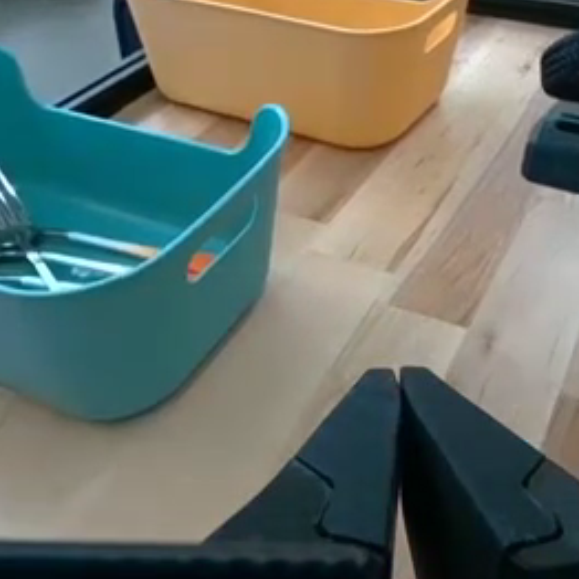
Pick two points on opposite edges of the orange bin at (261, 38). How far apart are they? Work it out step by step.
Physical span ≈ 19.4 cm
Opposite edges: (134, 14), (449, 62)
Span in pixels = √((449 - 134)² + (62 - 14)²) = 319 px
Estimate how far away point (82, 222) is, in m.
0.363
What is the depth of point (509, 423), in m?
0.267
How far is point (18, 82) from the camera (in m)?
0.362
